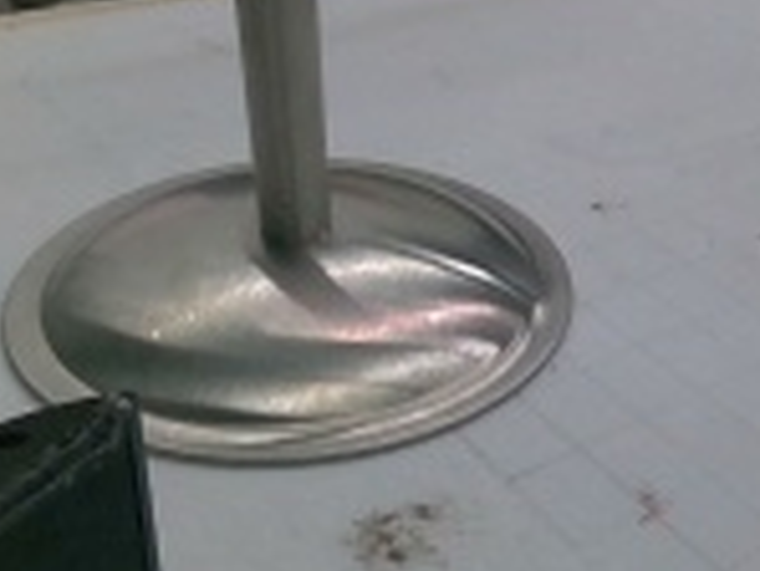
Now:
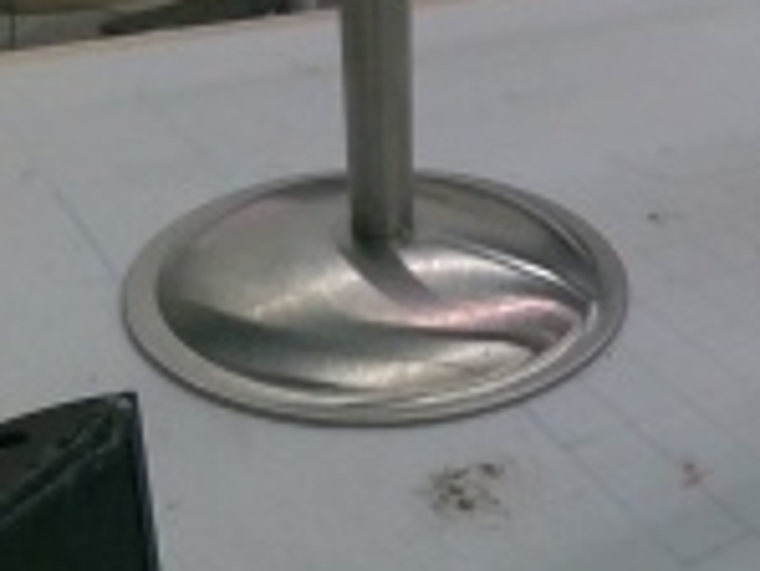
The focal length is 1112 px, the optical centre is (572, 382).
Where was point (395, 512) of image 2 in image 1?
[317, 568]
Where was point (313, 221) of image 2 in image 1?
[222, 223]
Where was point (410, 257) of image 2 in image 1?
[330, 261]
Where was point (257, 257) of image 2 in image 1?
[158, 267]
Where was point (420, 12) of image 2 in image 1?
out of view
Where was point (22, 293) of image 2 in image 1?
out of view
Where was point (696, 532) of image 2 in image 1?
out of view
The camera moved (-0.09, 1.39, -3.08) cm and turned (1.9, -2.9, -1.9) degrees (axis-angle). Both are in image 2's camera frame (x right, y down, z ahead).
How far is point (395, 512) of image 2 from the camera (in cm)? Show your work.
Match in image 1: (317, 568)
Lens distortion: small
Without the rotation = (317, 568) rotated by (-1.9, 2.9, 1.9) degrees = (368, 596)
Disparity in y = 596 - 512 = 84 px
Pixels from centre = 596 - 382 = 214 px
Depth = (focal length · move down - pixels from centre · move ahead) / disparity = (1112 · 1.39 - 214 · (-3.08)) / 84 = (1545.68 - (-659.12)) / 84 = 2204.8 / 84 = 26.2 cm
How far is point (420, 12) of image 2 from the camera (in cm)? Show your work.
Match in image 1: out of view, so can't triangulate
Depth by eye ≈ 56.2 cm
